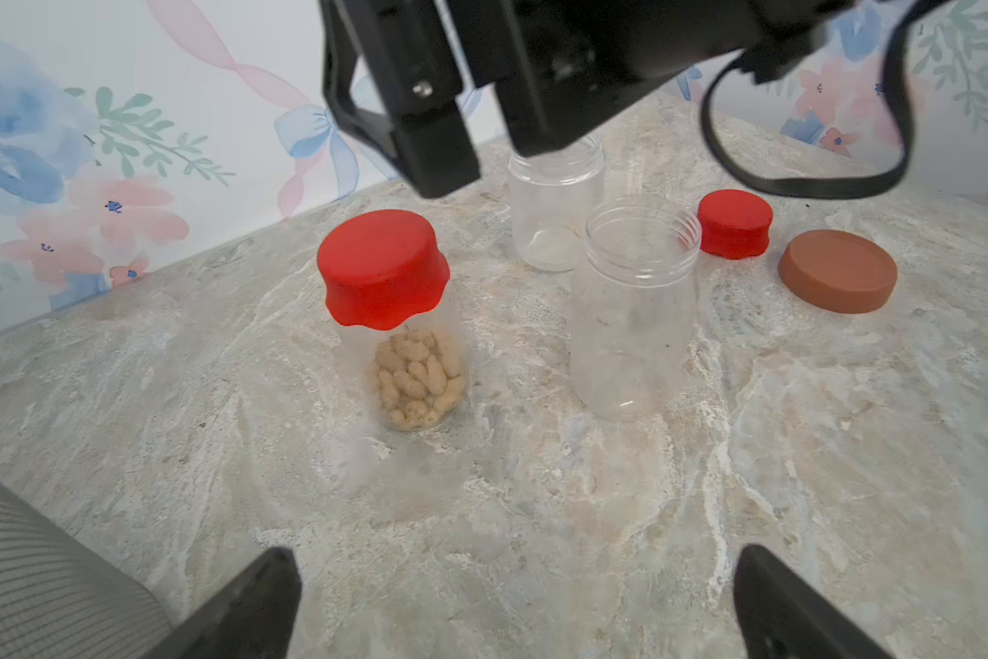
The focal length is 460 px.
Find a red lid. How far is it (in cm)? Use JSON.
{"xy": [384, 267], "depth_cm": 23.4}
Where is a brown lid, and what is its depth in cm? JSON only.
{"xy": [836, 270], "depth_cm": 37.0}
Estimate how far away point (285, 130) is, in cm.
51.0
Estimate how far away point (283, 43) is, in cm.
47.1
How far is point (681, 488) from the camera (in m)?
0.28
